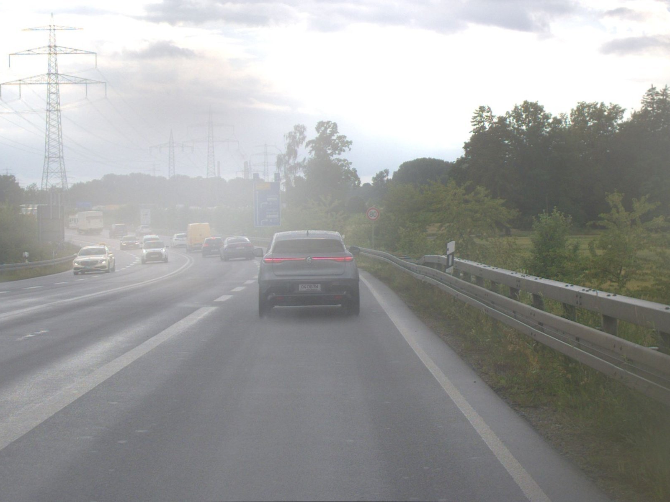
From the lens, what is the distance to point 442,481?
28.3 ft

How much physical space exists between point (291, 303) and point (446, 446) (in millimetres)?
13792

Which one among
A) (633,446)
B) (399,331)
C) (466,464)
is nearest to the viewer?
(466,464)

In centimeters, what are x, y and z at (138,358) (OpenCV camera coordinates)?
(-233, 127, 1701)

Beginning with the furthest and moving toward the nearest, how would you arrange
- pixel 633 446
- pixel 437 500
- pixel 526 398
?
1. pixel 526 398
2. pixel 633 446
3. pixel 437 500

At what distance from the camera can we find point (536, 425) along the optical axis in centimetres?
1079

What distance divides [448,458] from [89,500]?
2.59 meters

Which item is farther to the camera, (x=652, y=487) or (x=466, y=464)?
(x=466, y=464)

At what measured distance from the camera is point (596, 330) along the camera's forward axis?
36.8ft

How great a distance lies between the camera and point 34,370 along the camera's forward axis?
15.4 m

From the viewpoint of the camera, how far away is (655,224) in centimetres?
5300

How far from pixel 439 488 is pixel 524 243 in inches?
2578

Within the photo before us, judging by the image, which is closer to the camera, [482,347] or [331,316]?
[482,347]

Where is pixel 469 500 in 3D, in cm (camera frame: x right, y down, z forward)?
(75, 139, 804)

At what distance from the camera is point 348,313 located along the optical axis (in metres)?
23.6

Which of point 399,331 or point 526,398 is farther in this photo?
point 399,331

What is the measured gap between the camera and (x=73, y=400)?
12619 millimetres

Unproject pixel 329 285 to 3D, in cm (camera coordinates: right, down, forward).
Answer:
(-9, 56, 2370)

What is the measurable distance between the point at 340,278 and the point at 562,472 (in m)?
15.0

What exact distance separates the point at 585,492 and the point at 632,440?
7.09ft

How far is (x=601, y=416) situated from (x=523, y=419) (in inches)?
24.1

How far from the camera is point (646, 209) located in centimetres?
5231

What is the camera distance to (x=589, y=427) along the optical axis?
427 inches
